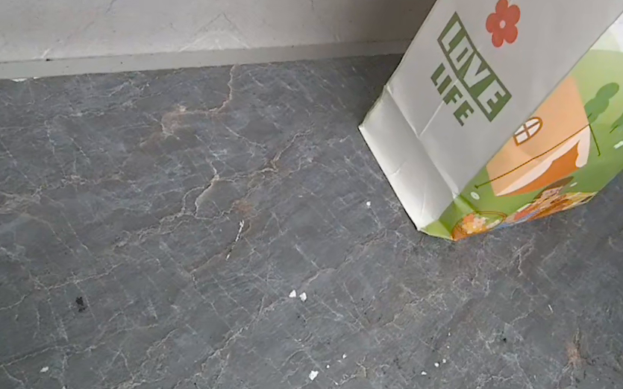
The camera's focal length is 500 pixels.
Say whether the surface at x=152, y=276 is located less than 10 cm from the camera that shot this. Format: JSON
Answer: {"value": false}
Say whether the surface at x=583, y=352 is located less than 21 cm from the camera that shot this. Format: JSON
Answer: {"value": false}
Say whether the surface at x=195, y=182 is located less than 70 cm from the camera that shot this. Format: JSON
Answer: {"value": true}
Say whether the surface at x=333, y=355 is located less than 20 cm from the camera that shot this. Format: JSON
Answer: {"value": false}
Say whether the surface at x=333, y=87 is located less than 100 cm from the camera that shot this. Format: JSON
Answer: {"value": true}
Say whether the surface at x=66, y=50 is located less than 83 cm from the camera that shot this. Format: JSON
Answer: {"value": true}
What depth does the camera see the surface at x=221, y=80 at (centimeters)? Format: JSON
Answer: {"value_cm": 43.7}
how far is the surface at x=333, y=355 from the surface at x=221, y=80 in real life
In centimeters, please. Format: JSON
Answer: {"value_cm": 23.8}
